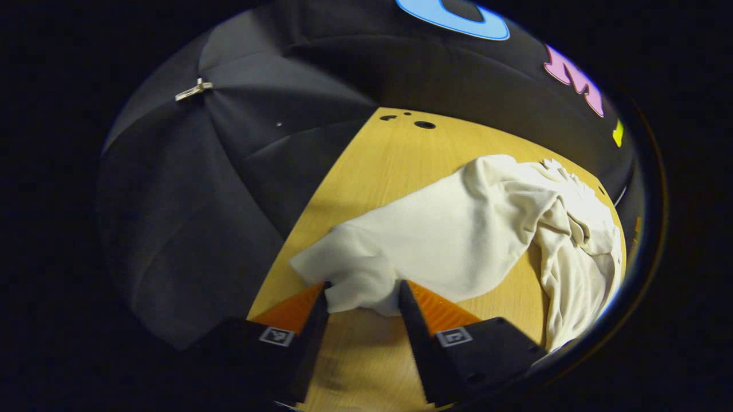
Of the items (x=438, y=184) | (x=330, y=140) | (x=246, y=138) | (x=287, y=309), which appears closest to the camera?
(x=287, y=309)

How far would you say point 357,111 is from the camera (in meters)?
0.47

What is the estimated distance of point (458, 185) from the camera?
0.750 ft

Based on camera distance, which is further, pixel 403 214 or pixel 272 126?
pixel 272 126

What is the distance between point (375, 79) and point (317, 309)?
548 millimetres

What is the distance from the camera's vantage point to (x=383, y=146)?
33.1cm

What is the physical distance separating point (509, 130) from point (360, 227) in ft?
1.89

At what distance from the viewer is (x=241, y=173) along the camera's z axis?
0.37 meters

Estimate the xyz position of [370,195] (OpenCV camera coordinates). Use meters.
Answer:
(0.006, -0.023, 0.245)

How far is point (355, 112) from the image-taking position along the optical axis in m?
0.47

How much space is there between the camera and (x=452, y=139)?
13.64 inches

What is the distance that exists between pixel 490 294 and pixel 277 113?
1.888ft

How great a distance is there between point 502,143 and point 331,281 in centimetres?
51.0

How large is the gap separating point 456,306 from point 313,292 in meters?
0.10

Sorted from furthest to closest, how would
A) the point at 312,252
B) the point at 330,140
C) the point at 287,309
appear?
the point at 330,140 → the point at 312,252 → the point at 287,309

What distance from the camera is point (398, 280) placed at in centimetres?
14.6

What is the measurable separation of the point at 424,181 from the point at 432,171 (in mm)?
32

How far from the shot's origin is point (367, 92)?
426 millimetres

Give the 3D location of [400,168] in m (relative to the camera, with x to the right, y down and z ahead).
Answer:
(0.054, -0.077, 0.282)

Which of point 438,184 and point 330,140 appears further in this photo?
point 330,140

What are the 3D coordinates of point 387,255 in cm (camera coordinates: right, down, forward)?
(2.0, 4.8, 16.7)

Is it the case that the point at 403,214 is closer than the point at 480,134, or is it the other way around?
the point at 403,214

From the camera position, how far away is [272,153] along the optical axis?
1.360 feet
